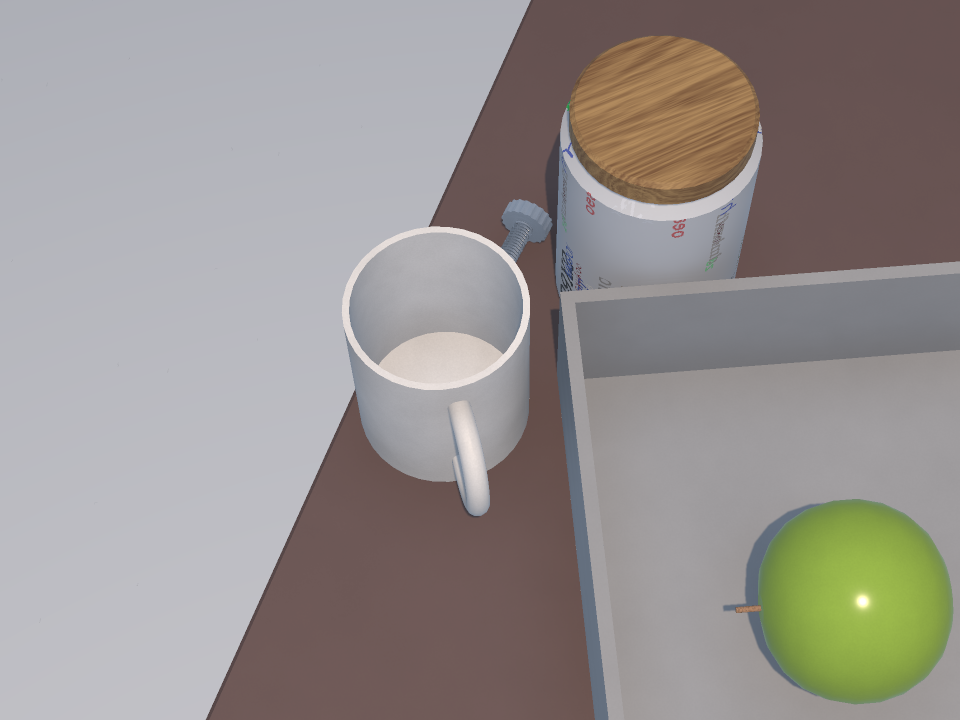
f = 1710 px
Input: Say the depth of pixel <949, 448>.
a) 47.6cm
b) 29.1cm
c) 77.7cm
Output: c
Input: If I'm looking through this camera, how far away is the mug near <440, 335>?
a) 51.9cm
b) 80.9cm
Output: b
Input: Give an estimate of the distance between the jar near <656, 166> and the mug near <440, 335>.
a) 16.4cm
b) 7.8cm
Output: a
